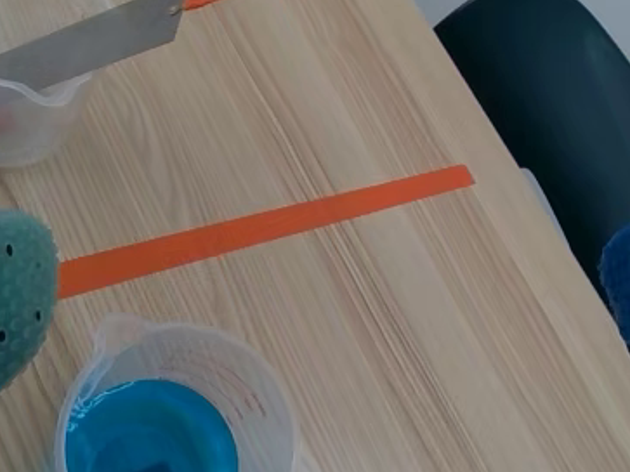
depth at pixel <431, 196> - 525 mm
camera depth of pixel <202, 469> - 333 mm
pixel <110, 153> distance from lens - 418 mm
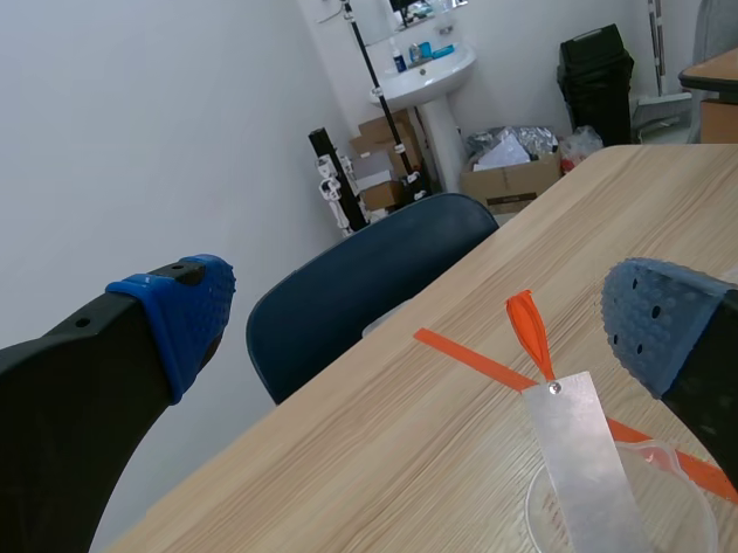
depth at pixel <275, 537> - 420 mm
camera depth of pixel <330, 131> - 2320 mm
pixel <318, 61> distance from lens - 2380 mm
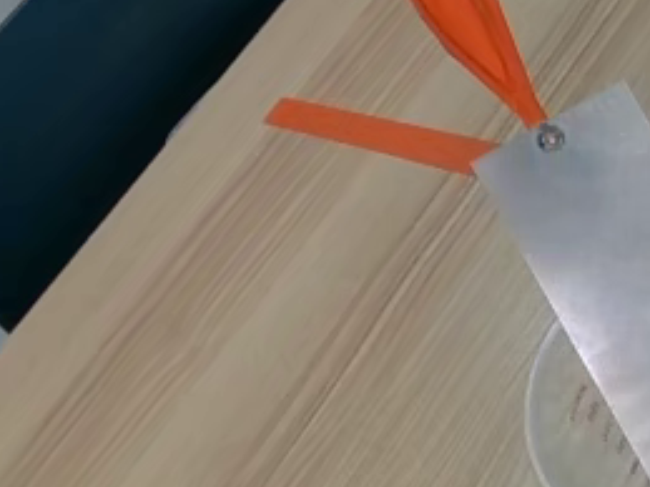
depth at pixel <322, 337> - 437 mm
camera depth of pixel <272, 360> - 444 mm
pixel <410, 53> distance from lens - 532 mm
